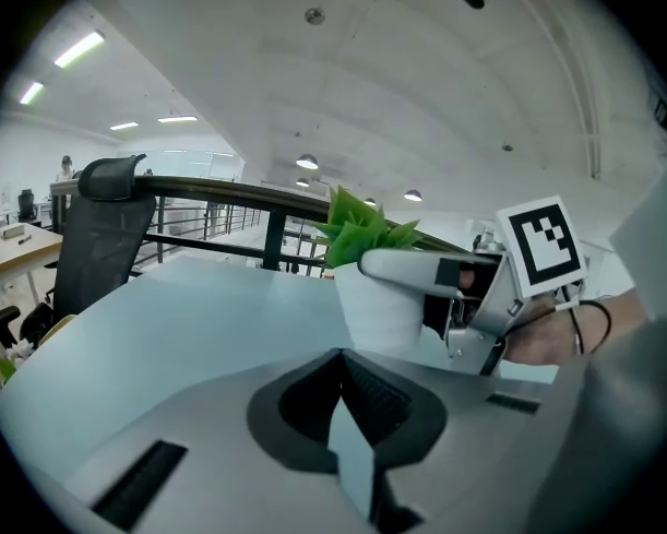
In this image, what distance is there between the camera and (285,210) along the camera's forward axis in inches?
21.70

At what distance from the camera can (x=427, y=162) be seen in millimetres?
3832

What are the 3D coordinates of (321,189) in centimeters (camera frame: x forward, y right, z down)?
(658.8, -51.4, -328.8)

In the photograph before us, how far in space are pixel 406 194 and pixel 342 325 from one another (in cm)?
476.1

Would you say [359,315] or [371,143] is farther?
[371,143]

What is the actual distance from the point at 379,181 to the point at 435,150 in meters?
2.922

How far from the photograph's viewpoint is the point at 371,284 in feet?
0.459

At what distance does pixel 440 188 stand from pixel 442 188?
3.10 inches

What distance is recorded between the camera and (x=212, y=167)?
12.495 ft

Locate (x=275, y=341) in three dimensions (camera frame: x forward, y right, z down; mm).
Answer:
(243, -93, 119)

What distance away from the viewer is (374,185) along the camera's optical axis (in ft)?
21.005

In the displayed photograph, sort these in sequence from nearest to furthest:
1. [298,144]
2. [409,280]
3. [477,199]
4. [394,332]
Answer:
[409,280] → [394,332] → [477,199] → [298,144]

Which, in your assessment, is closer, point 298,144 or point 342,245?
point 342,245

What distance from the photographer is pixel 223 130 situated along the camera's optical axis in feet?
6.900

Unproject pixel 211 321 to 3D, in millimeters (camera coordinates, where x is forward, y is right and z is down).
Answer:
(235, -207, 92)

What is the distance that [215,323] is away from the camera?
0.767 ft

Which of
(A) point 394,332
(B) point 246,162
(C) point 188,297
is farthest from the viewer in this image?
(B) point 246,162

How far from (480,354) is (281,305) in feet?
1.133

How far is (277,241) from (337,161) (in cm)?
586.3

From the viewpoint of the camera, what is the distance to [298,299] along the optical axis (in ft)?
1.289

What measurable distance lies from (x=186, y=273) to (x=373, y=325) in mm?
472

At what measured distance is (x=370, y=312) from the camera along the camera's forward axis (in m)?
0.149

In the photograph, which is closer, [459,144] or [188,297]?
[188,297]
